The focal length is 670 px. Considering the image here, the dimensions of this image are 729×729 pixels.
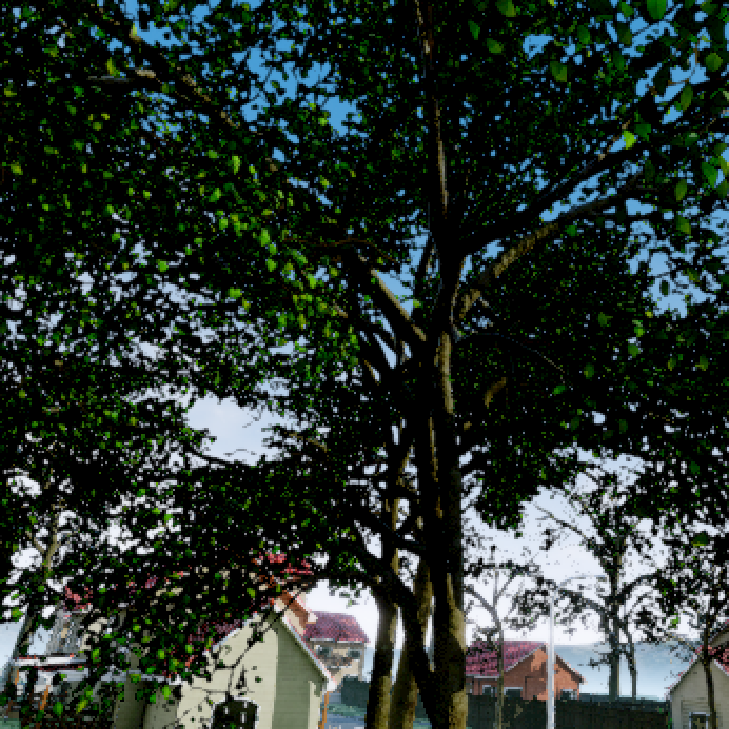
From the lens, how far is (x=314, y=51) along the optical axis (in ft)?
53.2

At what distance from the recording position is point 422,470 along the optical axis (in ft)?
31.6

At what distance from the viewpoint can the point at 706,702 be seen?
39.8 m

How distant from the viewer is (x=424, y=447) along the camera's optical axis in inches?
370

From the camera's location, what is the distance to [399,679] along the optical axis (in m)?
28.0

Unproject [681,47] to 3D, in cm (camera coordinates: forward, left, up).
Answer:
(388, -189, 186)

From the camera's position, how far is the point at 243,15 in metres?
7.85

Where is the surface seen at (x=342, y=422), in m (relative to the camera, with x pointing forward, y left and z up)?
(28.24, 0.70, -2.50)

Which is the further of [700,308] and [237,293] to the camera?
[237,293]

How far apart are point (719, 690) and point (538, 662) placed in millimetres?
22301

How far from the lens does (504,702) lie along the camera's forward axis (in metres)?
47.0

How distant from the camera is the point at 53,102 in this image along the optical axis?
30.8 feet

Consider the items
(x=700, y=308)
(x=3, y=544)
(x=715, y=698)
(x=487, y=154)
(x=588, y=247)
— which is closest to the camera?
(x=700, y=308)

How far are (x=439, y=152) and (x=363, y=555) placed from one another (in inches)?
370

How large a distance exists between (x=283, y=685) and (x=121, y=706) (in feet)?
24.1

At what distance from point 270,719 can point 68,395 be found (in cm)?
2068

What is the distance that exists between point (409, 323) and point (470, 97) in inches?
148

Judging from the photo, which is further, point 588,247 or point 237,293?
point 588,247

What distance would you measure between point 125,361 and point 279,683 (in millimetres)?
17213

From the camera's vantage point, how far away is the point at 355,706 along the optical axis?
64428 mm

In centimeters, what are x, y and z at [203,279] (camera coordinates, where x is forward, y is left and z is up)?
(919, 197, 105)

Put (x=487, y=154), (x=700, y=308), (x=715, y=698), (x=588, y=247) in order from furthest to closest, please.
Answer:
(x=715, y=698), (x=588, y=247), (x=487, y=154), (x=700, y=308)
